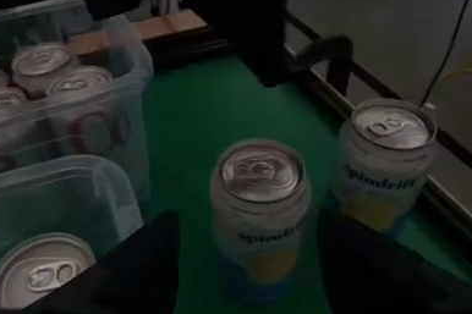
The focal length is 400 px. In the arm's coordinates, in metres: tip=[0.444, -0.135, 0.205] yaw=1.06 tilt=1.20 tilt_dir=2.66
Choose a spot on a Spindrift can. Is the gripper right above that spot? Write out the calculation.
Spindrift can: pixel (389, 130)
Spot straight below the gripper: below the picture
Gap right in the picture ~ 0.111 m
Gap up in the picture ~ 0.146 m
Picture right, in the arm's axes = (cos(yaw), sin(yaw)) = (cos(1.06), sin(1.06)) = (0.489, 0.872)
Picture up, in the arm's axes = (-sin(yaw), cos(yaw)) = (-0.872, 0.489)
Move = gap right * picture right + gap up * picture up = 0.111 * (0.489, 0.872) + 0.146 * (-0.872, 0.489) = (-0.073, 0.168) m
Target = tip + move = (0.444, -0.135) + (-0.073, 0.168) = (0.371, 0.033) m
Distance to move = sqrt((-0.073)**2 + 0.168**2) = 0.183 m
Lined up (within 0.02 m)? 0.183 >= 0.02, so no
